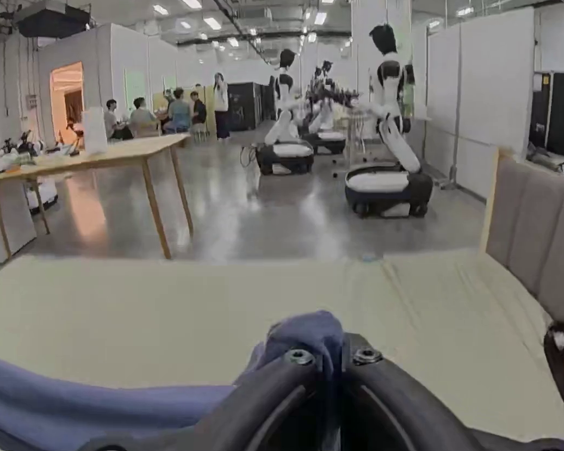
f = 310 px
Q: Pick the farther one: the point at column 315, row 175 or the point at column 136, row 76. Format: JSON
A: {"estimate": "point at column 136, row 76"}
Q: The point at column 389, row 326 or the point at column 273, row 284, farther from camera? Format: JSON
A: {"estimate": "point at column 273, row 284"}
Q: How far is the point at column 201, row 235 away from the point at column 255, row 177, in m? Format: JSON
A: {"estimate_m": 1.61}
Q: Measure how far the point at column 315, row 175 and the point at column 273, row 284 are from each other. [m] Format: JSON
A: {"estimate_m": 2.96}
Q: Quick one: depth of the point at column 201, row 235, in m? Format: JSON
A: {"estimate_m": 2.47}
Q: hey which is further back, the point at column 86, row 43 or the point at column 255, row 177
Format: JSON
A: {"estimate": "point at column 86, row 43"}
